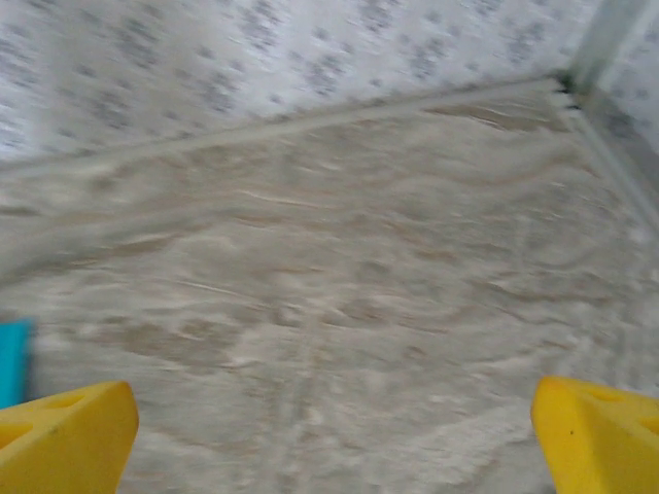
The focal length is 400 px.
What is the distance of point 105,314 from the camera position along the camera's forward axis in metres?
0.34

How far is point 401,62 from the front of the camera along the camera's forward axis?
43.4 cm

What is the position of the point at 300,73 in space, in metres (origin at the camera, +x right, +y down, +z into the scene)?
(-0.032, -0.183, 0.421)

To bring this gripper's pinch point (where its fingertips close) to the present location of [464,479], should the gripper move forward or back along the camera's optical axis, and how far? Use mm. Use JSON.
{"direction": "forward", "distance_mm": 171}

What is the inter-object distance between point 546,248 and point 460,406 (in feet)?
0.53

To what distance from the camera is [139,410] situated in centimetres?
29.8

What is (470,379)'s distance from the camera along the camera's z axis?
0.30 metres

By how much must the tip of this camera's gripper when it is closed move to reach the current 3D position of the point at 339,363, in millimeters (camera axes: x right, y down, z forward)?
(5, 54, 215)

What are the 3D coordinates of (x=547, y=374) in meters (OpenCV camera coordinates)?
(0.161, 0.094, 0.297)

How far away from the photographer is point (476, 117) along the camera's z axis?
440 mm

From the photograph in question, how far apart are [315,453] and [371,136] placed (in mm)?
310

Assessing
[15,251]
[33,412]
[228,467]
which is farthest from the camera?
[15,251]

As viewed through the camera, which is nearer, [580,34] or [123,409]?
[123,409]

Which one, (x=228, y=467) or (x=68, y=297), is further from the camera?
(x=68, y=297)

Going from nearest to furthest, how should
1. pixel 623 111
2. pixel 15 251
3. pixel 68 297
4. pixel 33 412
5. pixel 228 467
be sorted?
1. pixel 33 412
2. pixel 228 467
3. pixel 68 297
4. pixel 15 251
5. pixel 623 111

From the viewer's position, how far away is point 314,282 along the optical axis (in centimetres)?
34.6

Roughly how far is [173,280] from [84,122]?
213 millimetres

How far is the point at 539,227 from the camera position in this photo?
36.3cm

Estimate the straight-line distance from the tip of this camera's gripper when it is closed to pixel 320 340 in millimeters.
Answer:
229

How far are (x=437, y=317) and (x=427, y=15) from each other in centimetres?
29.8

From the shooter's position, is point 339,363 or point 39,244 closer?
point 339,363

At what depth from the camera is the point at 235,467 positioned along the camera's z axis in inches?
10.82

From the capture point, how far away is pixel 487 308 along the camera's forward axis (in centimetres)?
32.6

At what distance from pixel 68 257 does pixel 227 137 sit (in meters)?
0.20

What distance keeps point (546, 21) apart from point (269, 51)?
0.979 feet

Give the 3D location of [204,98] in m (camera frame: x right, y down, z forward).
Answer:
(-0.134, -0.158, 0.424)

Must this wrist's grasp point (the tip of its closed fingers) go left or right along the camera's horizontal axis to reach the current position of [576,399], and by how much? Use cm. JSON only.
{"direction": "right", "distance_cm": 4.8}
